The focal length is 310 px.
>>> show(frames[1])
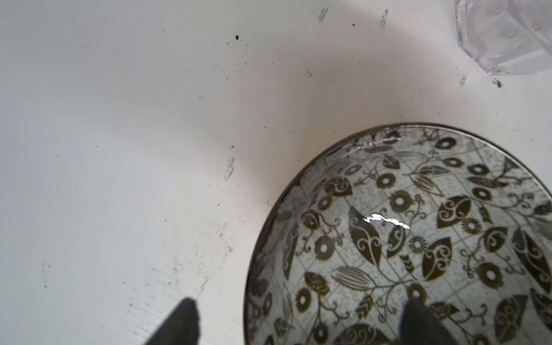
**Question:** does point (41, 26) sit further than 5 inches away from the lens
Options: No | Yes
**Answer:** Yes

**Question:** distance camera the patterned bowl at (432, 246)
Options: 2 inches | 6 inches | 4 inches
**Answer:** 6 inches

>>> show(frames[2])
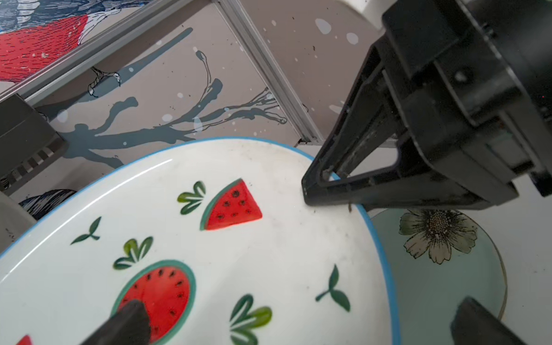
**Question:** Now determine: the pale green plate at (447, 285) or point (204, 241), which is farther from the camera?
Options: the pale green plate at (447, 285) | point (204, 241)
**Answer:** the pale green plate at (447, 285)

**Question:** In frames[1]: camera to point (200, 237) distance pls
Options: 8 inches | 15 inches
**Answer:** 8 inches

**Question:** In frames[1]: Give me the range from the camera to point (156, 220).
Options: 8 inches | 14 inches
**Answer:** 8 inches

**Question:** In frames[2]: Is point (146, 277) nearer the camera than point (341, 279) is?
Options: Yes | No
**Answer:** No

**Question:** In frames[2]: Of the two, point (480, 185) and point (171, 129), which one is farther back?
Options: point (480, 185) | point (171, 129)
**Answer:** point (171, 129)

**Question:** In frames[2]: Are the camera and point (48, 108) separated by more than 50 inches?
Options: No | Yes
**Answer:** No

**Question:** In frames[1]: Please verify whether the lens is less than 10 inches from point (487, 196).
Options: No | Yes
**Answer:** Yes

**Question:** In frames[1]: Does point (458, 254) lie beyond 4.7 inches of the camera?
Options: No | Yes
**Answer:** Yes

